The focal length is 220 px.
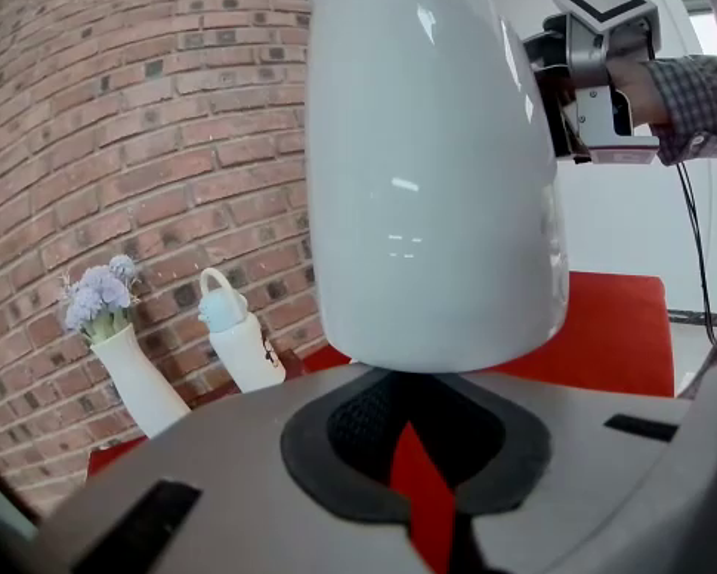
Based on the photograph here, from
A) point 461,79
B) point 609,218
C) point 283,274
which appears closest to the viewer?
point 461,79

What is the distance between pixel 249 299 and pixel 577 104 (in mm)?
556

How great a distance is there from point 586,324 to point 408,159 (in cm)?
46.0

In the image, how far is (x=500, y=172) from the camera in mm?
59

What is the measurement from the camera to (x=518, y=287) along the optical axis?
7.1 cm

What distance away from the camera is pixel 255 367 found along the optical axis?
1.146 ft

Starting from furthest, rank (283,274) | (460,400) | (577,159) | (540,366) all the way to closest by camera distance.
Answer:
(283,274)
(540,366)
(577,159)
(460,400)

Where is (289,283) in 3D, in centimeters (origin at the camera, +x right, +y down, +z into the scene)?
(-15.0, -0.6, 48.6)

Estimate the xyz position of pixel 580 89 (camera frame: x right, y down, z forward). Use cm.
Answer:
(15.4, -13.8, 7.0)

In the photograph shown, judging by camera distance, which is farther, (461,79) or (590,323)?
(590,323)

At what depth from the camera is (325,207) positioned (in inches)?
3.48

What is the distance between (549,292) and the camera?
73 millimetres

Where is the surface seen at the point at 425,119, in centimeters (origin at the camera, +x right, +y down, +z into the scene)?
(2.0, -5.4, 5.7)

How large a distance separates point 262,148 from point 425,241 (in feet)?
1.56

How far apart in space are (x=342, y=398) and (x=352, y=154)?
3.42 inches

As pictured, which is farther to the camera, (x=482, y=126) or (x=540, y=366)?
(x=540, y=366)

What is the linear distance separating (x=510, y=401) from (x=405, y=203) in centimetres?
7.6

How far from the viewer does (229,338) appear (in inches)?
12.88

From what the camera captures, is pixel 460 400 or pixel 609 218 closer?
pixel 460 400

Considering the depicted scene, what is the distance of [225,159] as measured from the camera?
372 mm

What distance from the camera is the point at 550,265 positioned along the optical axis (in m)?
0.07

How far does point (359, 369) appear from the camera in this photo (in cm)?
10.2

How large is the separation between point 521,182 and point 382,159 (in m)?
0.05
